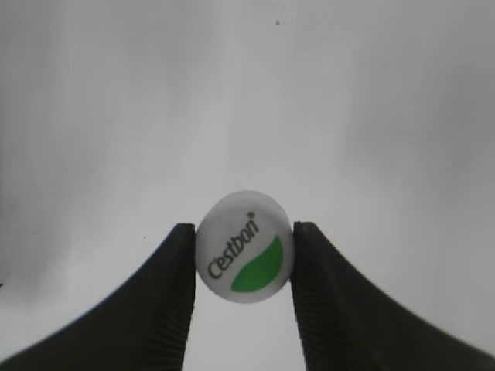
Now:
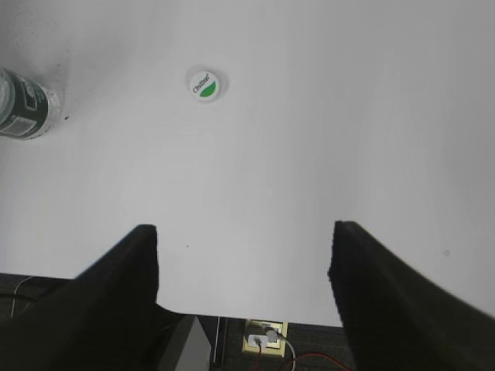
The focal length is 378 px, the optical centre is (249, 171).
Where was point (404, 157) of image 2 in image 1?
out of view
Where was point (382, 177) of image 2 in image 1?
out of view
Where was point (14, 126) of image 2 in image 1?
out of view
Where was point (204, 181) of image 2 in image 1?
out of view
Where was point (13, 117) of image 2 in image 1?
out of view
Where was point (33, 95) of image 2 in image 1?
out of view
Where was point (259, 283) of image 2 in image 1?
out of view
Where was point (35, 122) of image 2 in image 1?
out of view
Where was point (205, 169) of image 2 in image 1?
out of view
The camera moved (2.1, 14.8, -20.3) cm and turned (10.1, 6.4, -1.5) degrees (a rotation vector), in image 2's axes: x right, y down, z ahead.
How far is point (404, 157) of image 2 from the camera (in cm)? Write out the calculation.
In image 1: out of view, so can't triangulate
Depth ≈ 38.7 cm
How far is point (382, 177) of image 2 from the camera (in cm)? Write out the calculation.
In image 1: out of view, so can't triangulate
Depth ≈ 38.7 cm
